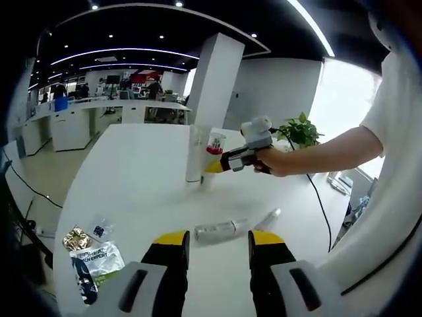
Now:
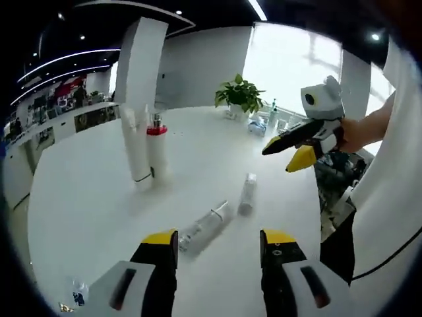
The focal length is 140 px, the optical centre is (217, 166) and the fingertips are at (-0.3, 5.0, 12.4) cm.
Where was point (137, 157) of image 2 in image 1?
[193, 165]
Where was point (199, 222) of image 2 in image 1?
[218, 225]
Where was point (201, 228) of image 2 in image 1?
[217, 229]
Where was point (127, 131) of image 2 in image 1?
[192, 143]
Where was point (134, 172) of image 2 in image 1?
[188, 173]
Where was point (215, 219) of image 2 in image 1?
[230, 229]
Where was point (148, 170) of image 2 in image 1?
[199, 177]
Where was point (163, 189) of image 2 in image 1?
[206, 194]
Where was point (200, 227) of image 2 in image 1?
[217, 228]
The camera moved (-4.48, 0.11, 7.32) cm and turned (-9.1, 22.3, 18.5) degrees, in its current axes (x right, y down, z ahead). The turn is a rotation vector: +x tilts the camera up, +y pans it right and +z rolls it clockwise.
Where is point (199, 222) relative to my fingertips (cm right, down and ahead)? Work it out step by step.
Match in image 1: (218, 225)
Lens distortion: too large to triangulate
Depth ≈ 20.6 cm
Right of the camera ≈ -2.8 cm
Down from the camera ≈ 8.8 cm
Offset = (right, down, depth) − fingertips = (-2.8, 8.8, 20.6) − (-0.3, 5.0, 12.4) = (-2.5, 3.8, 8.2) cm
If I closed now, would that point be between the fingertips? no
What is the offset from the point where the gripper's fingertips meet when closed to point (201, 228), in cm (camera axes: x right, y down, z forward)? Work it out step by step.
Match in image 1: (217, 229)
Lens distortion: too large to triangulate
Depth ≈ 20.1 cm
Right of the camera ≈ -2.4 cm
Down from the camera ≈ 9.5 cm
Offset = (right, down, depth) − fingertips = (-2.4, 9.5, 20.1) − (-0.3, 5.0, 12.4) = (-2.1, 4.5, 7.7) cm
If I closed now, would that point be between the fingertips? no
